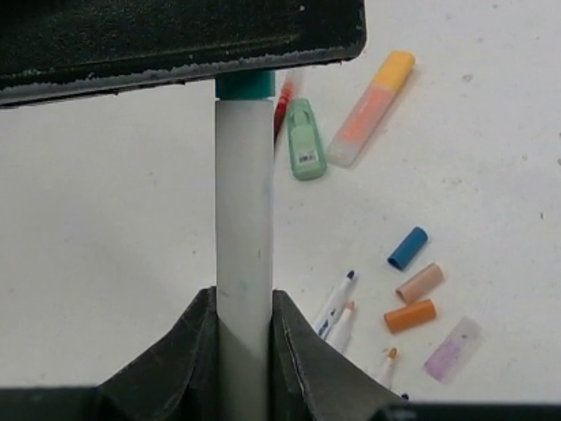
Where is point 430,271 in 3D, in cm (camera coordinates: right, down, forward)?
(9.6, 3.9, 34.7)

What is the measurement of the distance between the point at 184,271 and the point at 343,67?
0.766 feet

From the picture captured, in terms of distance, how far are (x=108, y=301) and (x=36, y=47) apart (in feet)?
1.14

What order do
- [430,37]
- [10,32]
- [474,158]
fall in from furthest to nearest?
[430,37], [474,158], [10,32]

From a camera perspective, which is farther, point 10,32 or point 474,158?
point 474,158

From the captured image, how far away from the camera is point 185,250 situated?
0.42 meters

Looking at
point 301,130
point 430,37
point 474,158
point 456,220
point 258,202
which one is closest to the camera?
point 258,202

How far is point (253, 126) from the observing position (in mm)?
106

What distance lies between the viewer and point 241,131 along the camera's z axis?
0.345 feet

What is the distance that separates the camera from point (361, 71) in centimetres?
48.0

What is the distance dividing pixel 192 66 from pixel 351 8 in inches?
1.17

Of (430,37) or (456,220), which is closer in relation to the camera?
(456,220)

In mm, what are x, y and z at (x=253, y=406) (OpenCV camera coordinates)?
(-6, 43, 116)

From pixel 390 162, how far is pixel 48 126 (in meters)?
0.36

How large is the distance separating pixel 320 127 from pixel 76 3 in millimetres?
374

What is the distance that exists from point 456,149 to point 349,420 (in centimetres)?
36.7

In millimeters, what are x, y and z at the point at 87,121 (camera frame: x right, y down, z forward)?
(-198, -91, 540)

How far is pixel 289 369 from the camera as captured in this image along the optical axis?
0.09 meters

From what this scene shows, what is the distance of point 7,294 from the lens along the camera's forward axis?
0.43m

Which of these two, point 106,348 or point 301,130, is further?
point 301,130

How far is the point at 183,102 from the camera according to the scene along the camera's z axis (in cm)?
51.8

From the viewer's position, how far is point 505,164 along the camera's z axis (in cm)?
38.9

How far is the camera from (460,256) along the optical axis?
1.172ft
